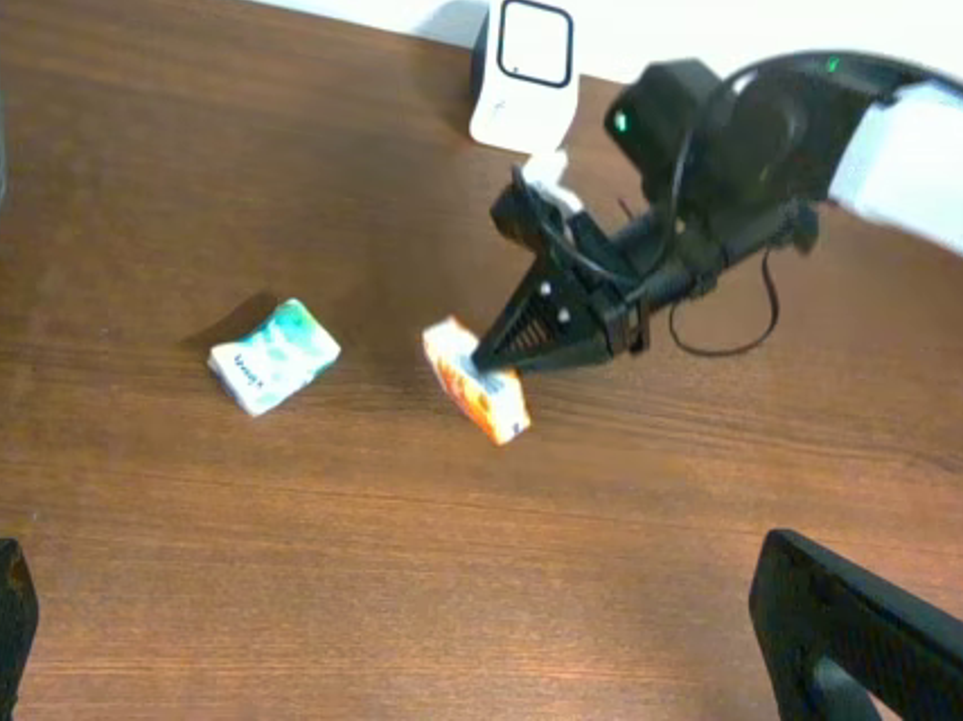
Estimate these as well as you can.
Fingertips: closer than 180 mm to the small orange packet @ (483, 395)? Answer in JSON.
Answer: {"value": false}
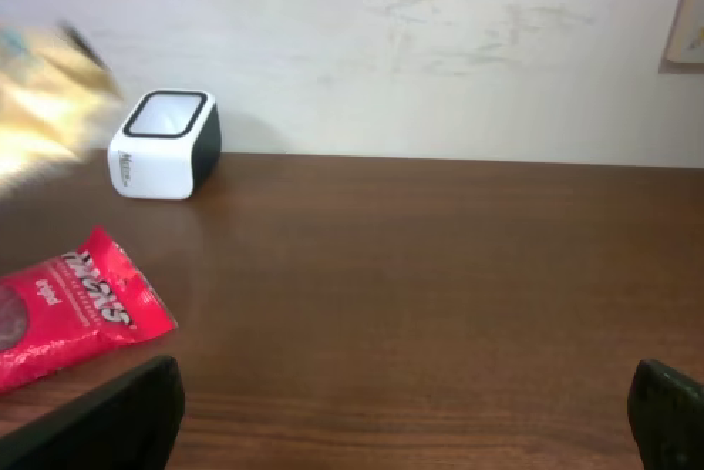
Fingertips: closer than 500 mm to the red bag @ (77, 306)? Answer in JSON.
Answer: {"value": true}
